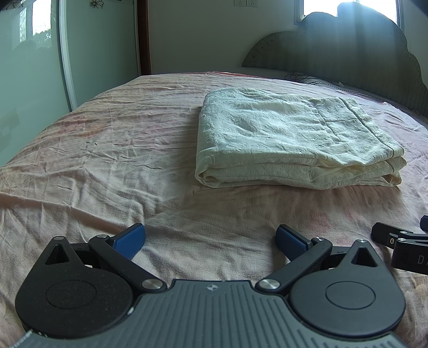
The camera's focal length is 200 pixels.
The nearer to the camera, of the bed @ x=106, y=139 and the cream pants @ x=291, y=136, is the cream pants.
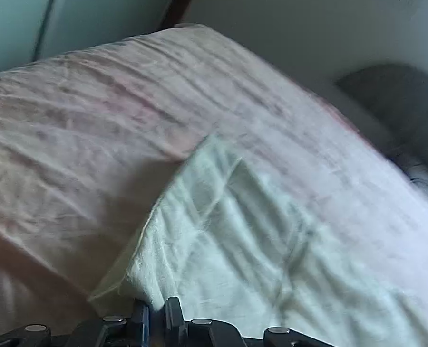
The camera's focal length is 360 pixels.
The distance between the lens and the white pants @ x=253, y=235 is 0.226 m.
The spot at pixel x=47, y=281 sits 0.150 m from the camera.
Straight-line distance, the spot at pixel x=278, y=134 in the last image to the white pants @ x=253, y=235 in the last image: 0.257 m.
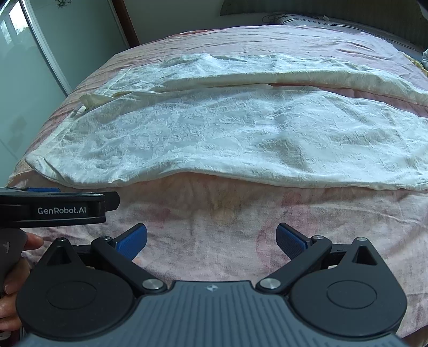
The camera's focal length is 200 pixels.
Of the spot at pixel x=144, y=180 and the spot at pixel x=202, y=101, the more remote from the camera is the spot at pixel x=202, y=101.
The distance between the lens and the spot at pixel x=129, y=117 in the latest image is 0.219 m.
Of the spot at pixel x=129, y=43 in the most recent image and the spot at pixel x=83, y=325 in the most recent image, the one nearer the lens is the spot at pixel x=83, y=325 in the most recent image.
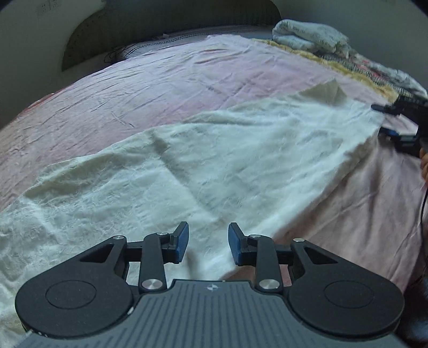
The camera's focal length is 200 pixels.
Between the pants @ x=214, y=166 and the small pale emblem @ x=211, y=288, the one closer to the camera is the small pale emblem.
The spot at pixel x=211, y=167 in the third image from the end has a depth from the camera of 0.238 m.
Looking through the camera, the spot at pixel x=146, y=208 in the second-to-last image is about 0.138 m away.
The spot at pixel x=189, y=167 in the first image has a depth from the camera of 0.198 m.
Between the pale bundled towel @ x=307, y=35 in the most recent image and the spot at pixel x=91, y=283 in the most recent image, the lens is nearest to the spot at pixel x=91, y=283 in the most recent image.
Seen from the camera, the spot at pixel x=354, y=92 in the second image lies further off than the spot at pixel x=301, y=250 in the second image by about 1.112 m.
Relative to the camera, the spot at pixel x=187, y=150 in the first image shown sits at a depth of 0.223 m.
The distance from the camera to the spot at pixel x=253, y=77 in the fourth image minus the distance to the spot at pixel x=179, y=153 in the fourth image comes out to 0.148 m.
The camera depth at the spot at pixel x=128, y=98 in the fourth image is 0.351 m.
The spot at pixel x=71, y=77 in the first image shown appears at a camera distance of 0.614 m.
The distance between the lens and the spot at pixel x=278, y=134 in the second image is 0.458 m.
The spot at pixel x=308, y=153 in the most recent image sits 0.231 m from the camera.
